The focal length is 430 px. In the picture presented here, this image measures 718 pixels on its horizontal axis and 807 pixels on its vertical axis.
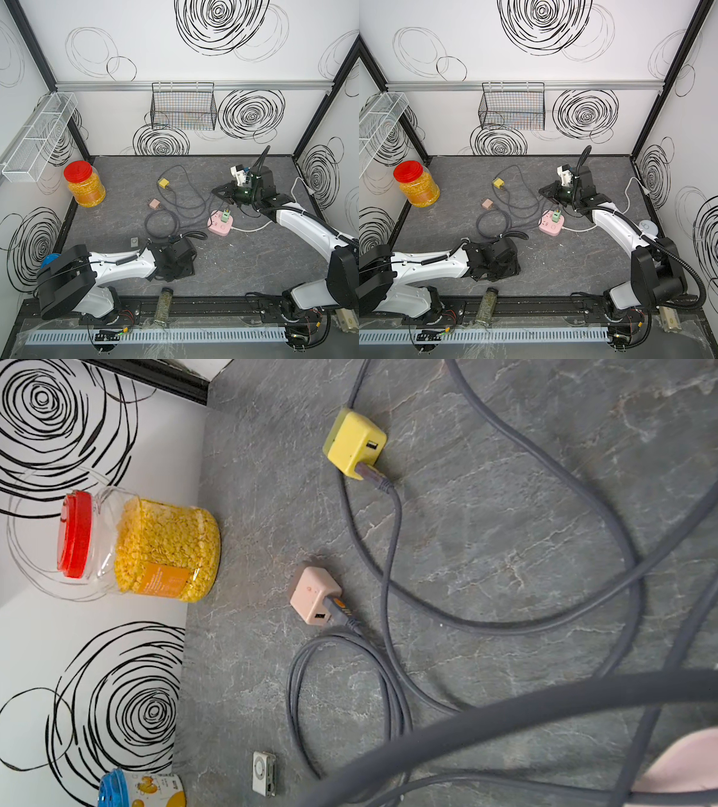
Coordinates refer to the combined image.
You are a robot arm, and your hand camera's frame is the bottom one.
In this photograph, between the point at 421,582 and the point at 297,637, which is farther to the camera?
the point at 297,637

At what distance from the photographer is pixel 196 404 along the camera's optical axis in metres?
0.757

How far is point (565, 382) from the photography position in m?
0.286

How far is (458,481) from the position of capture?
0.327m

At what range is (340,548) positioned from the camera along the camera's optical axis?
0.410 meters

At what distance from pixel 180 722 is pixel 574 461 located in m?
0.609

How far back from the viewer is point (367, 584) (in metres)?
0.378

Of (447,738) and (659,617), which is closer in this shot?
(447,738)

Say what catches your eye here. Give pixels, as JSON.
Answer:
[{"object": "grey cable", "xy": [593, 684]}]

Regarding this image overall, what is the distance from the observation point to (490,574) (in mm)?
300

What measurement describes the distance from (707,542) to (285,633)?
33.0 centimetres

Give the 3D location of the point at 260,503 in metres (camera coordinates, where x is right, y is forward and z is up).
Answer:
(-0.128, 0.531, 0.092)

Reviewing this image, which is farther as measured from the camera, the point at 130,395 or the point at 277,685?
the point at 130,395

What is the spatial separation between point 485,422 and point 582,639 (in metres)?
0.145

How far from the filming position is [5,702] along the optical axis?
540 mm

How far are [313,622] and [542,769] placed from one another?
20.8 cm

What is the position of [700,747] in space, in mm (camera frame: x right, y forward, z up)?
(127, 195, -60)

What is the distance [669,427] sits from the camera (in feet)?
0.810
